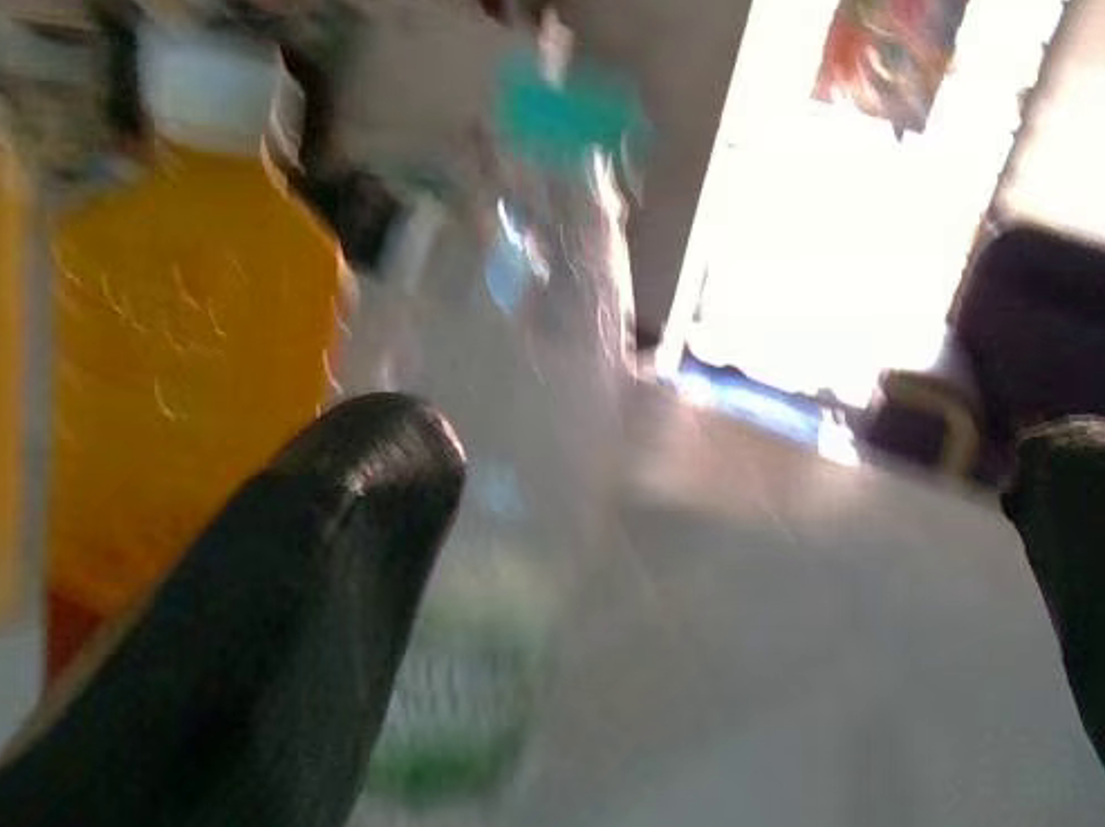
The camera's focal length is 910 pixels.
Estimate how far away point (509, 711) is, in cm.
21.0
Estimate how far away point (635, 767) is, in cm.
28.4
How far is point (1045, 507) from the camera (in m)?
0.093
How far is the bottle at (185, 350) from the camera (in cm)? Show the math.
True span ≈ 5.6 cm
Edge pixels: (57, 348), (329, 353)
Span in the image = √((329 - 57)² + (353 - 348)²) = 272 px
Distance from the camera = focal length × true span / span in the image = 910 × 5.6 / 272 = 18.7 cm
